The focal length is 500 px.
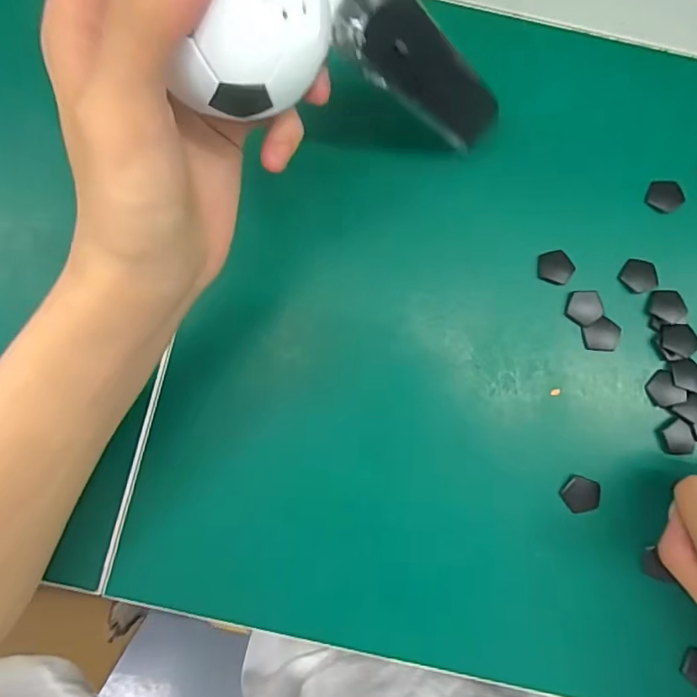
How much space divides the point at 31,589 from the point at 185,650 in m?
0.943

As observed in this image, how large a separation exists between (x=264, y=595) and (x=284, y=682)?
8.0 centimetres

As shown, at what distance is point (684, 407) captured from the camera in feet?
0.817

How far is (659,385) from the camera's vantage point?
9.98 inches

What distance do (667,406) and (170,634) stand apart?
3.489 ft

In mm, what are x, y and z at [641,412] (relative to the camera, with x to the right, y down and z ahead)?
(154, 33, 254)

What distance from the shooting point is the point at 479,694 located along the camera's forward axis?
11.88 inches

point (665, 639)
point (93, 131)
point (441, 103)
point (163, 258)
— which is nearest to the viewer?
point (93, 131)

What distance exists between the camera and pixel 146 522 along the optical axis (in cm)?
26.9

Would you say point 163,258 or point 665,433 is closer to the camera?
point 163,258

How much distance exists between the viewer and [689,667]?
246 millimetres

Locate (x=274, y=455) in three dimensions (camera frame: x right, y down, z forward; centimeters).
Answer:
(-3.9, 5.7, 28.0)

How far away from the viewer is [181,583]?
10.65 inches

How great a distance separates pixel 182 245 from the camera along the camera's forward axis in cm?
17.5

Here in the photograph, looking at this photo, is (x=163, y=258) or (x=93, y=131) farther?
(x=163, y=258)

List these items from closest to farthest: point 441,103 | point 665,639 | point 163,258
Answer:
point 163,258 < point 441,103 < point 665,639

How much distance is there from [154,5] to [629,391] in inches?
10.22

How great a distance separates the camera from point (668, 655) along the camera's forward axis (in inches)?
9.77

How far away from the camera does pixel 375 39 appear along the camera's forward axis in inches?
6.77

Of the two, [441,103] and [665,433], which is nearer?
[441,103]

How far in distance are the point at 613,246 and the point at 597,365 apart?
6.6cm

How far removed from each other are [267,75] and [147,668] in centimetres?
114.3

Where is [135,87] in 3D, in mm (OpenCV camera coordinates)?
(-57, -71, 137)
